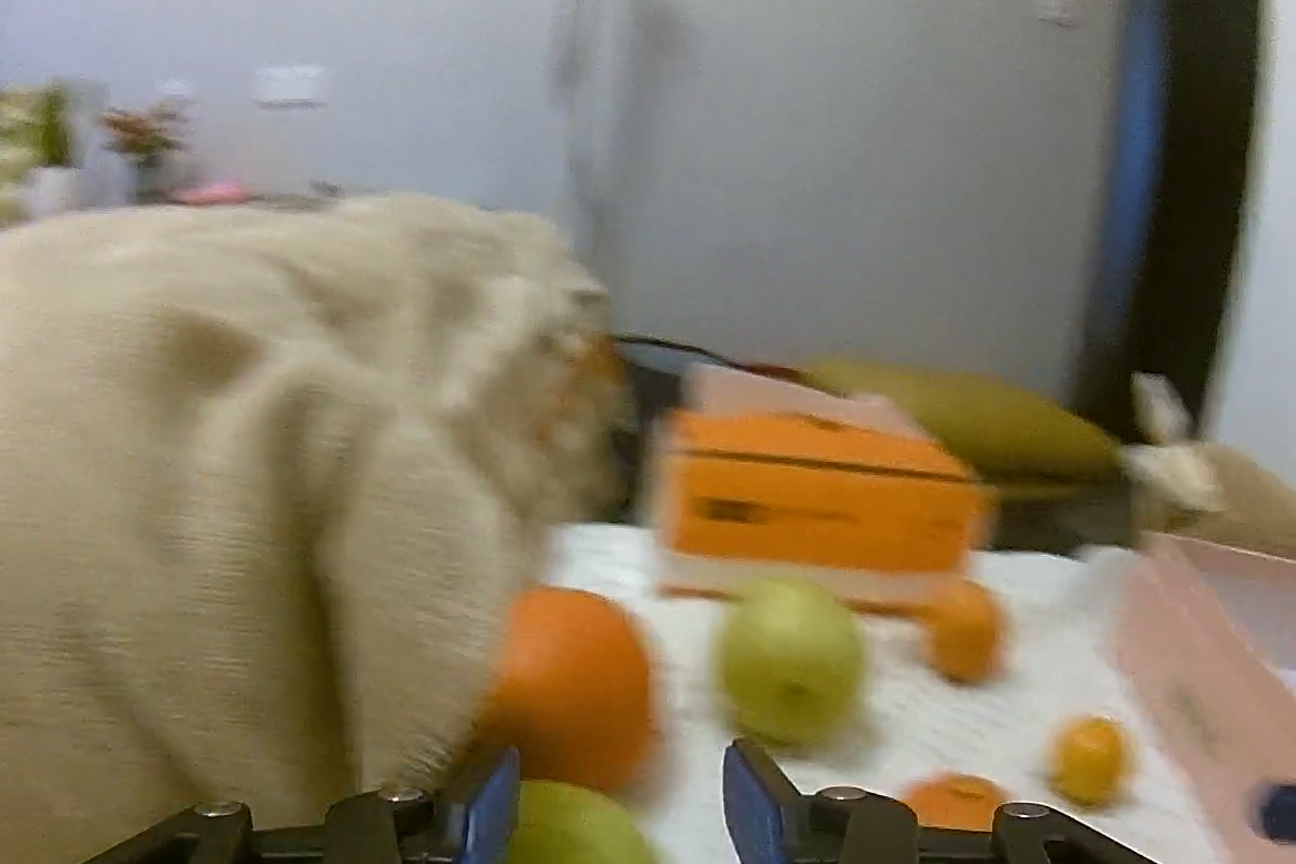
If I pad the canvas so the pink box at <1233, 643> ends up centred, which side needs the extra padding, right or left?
Right.
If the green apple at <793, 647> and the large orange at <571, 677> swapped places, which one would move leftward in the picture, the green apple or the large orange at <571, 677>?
The green apple.
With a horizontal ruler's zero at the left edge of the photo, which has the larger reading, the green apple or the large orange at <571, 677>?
The green apple.
